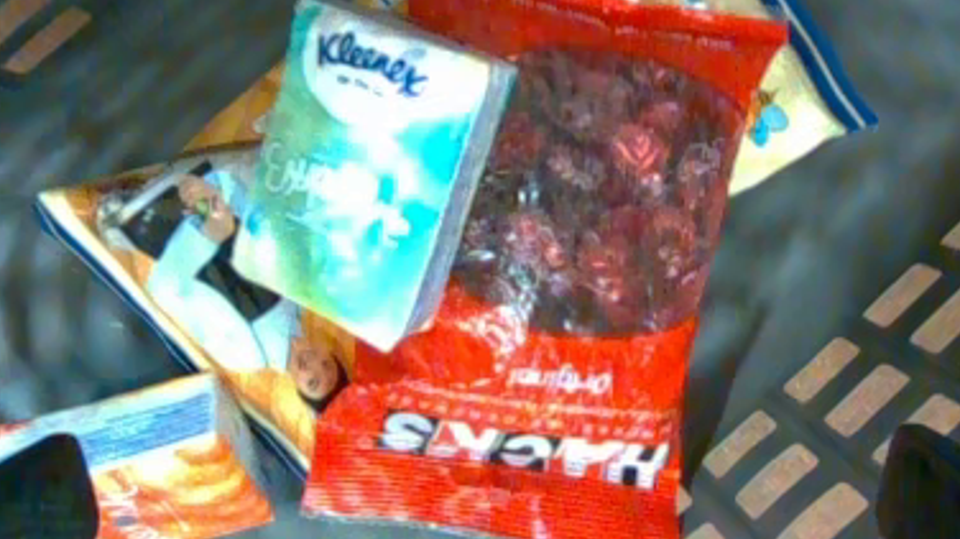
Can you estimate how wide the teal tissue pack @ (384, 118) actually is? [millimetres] 52 mm
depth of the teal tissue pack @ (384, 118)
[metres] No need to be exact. 0.19 m
